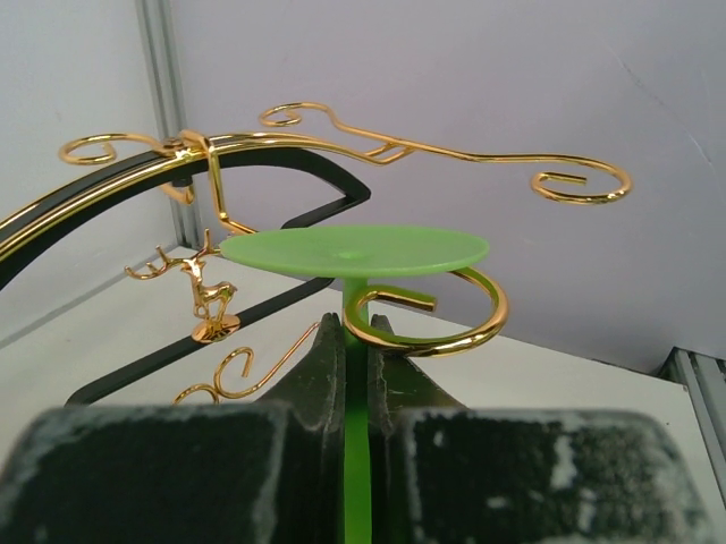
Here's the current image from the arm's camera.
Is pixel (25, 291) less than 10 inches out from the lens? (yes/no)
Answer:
No
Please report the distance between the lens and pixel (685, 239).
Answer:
Approx. 18.7 inches
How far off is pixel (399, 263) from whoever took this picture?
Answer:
Approx. 3.9 inches
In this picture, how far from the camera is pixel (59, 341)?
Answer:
Approx. 19.2 inches
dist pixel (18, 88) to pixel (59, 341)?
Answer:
Approx. 10.8 inches
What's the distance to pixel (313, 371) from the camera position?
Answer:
Approx. 3.8 inches
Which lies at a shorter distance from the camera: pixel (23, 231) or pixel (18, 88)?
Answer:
Pixel (23, 231)
